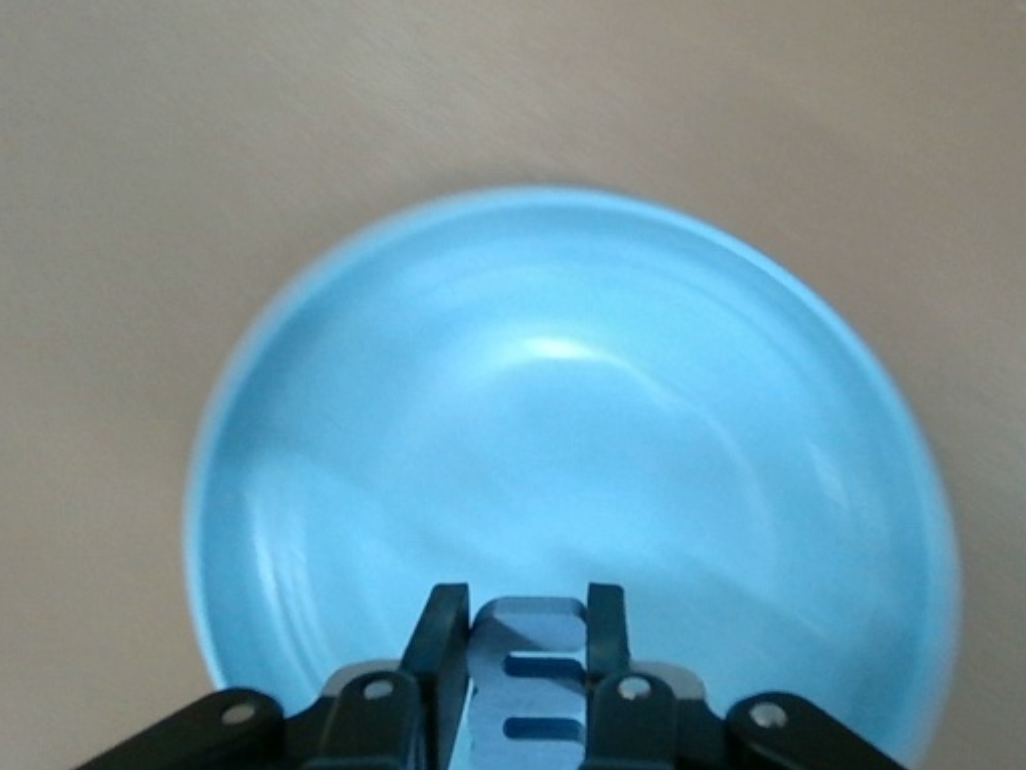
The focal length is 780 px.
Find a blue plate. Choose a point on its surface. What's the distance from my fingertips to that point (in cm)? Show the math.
Where the fingertips would meet: pixel (524, 659), depth: about 16.4 cm
Blue plate: pixel (524, 391), depth: about 21.4 cm
Ahead = object depth - fingertip depth = 21.4 - 16.4 = 5.0 cm
Right of the fingertips: about -0.3 cm
Down from the fingertips: about -5.5 cm
Distance = sqrt(ahead^2 + right^2 + down^2) = sqrt(5.0^2 + (-0.3)^2 + (-5.5)^2) = 7.4 cm
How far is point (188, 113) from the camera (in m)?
0.22
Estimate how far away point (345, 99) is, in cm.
21.7
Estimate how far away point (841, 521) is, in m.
0.20
